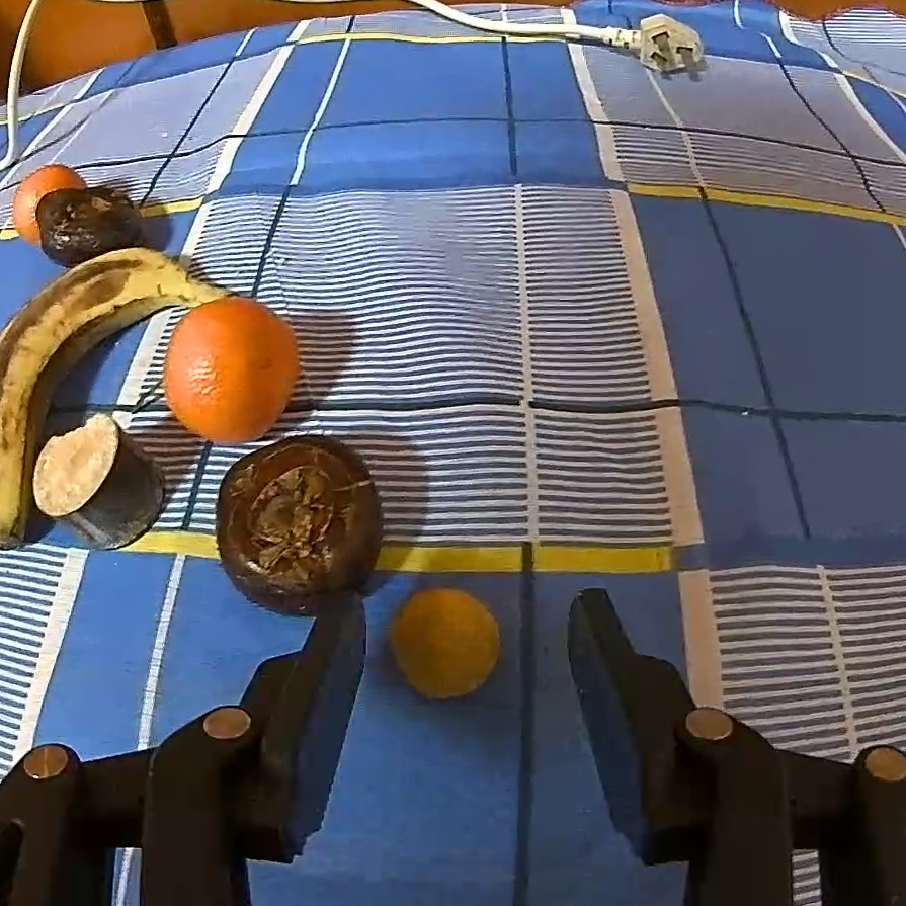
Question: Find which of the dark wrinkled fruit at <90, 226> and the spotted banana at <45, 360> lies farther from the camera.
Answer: the dark wrinkled fruit

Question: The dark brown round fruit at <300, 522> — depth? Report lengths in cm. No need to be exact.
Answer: 14cm

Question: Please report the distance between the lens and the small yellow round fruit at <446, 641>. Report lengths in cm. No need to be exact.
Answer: 13cm

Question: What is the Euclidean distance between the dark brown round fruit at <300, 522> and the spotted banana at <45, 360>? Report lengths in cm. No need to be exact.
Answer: 12cm

